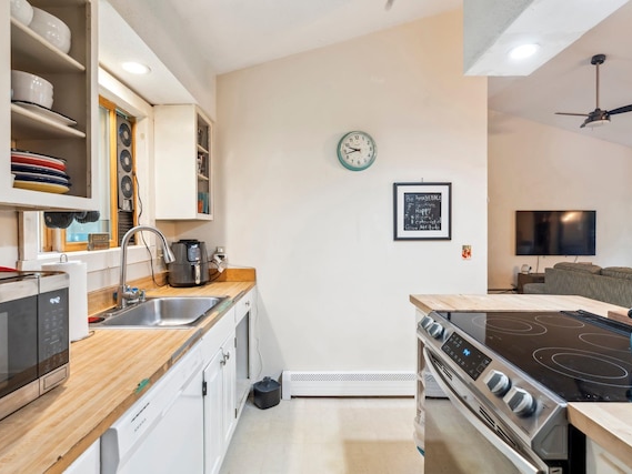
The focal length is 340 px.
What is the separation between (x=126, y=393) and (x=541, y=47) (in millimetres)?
2000

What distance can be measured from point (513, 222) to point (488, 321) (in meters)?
4.86

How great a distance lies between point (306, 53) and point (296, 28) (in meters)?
0.39

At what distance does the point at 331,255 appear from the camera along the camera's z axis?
2716 millimetres

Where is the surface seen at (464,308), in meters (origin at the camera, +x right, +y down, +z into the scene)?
(0.71, 0.34, 1.58)

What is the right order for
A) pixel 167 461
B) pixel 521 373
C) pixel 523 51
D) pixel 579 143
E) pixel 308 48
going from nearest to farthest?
pixel 521 373
pixel 167 461
pixel 523 51
pixel 308 48
pixel 579 143

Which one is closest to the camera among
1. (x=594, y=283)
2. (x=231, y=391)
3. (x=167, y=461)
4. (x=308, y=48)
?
(x=167, y=461)

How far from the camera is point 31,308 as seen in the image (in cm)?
79

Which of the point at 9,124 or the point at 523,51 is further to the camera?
the point at 523,51

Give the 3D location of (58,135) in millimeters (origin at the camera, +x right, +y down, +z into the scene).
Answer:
(-851, -335, 1148)

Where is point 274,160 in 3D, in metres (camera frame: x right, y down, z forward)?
(-0.32, -0.61, 2.71)

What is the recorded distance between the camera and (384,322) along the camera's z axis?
2710 mm

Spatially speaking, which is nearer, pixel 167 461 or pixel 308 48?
pixel 167 461

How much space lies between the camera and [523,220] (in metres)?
5.38

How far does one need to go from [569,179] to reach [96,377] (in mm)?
6738

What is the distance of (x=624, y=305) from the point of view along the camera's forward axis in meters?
2.98

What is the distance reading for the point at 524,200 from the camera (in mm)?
5449

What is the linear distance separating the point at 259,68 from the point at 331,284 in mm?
1819

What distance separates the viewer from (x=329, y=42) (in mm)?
2640

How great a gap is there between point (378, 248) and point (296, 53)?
65.8 inches

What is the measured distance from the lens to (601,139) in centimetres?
546

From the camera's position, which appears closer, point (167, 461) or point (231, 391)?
point (167, 461)

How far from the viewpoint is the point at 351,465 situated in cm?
189
